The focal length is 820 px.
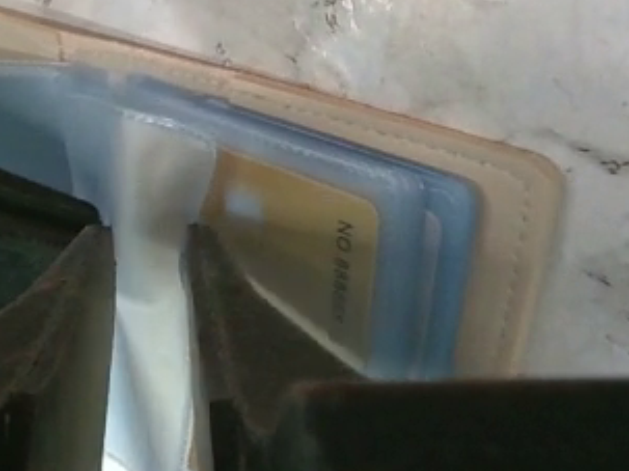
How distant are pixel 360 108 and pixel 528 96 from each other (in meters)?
0.027

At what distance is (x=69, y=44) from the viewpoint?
0.168 metres

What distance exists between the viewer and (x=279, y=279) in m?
0.156

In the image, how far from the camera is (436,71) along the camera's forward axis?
0.127 metres

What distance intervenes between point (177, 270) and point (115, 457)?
0.268ft

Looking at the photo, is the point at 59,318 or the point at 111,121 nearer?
the point at 59,318

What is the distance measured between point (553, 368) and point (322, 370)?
0.222ft

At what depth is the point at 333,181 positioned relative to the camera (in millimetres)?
140

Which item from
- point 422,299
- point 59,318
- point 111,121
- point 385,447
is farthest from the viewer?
point 111,121

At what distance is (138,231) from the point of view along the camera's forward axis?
0.177 meters

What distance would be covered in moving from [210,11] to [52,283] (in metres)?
0.063

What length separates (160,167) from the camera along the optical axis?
0.164 metres

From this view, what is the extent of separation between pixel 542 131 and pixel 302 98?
0.040 m

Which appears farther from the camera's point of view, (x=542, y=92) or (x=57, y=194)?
(x=57, y=194)

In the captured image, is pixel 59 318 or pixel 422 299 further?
pixel 422 299

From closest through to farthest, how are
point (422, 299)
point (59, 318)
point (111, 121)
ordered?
point (59, 318), point (422, 299), point (111, 121)

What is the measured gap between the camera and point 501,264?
5.36 inches

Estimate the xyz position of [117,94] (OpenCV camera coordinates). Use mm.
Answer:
(-41, -29, 164)

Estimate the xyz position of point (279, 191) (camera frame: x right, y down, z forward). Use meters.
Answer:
(-0.007, -0.008, 0.148)

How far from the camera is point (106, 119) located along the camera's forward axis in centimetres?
16.8

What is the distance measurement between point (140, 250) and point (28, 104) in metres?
0.043

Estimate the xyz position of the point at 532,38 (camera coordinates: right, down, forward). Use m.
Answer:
(0.030, -0.028, 0.117)

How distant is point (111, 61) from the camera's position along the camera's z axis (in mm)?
163
